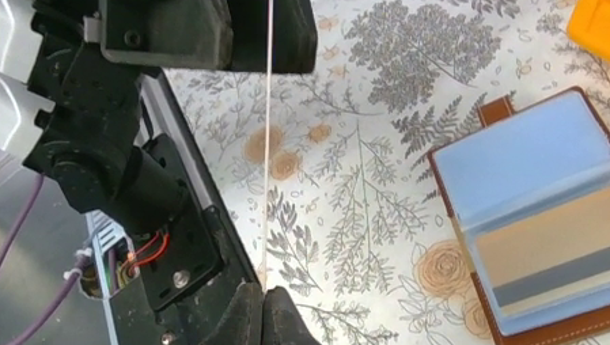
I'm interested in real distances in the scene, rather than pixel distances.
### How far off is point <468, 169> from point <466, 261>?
The distance of point <466, 261> from point <468, 169> is about 6.2 centimeters.

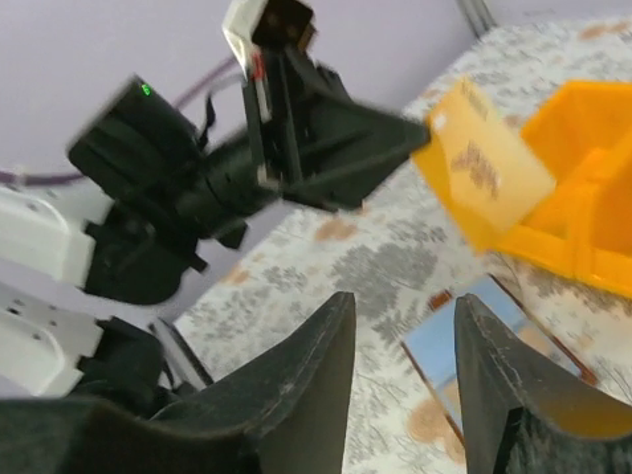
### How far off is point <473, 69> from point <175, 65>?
The distance of point <175, 65> from point <473, 69> is about 43.7 centimeters.

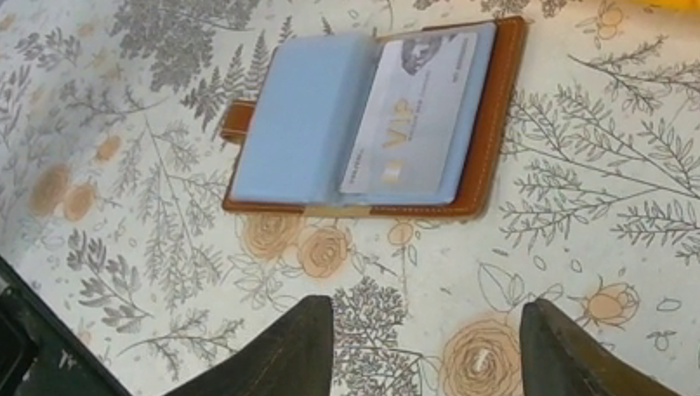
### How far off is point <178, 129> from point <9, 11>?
The distance of point <9, 11> from point <178, 129> is about 31.9 centimeters.

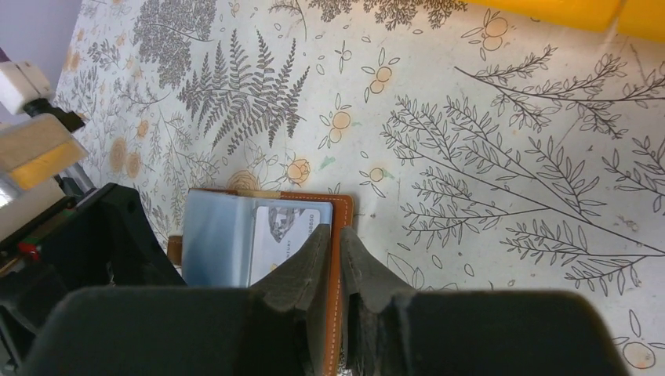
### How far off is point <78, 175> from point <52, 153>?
The distance of point <52, 153> from point <78, 175> is about 35.8 centimeters.

